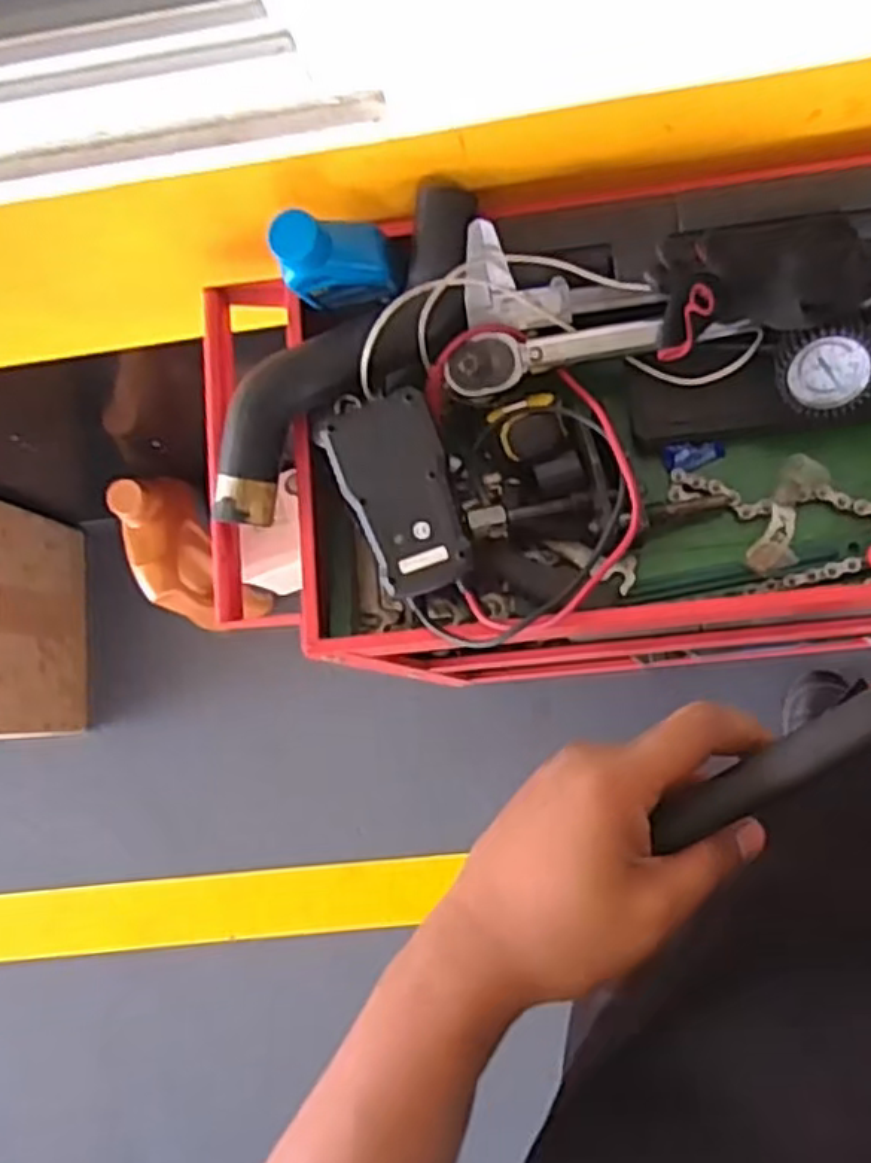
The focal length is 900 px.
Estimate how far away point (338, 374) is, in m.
0.665
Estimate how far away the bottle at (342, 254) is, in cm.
69.4
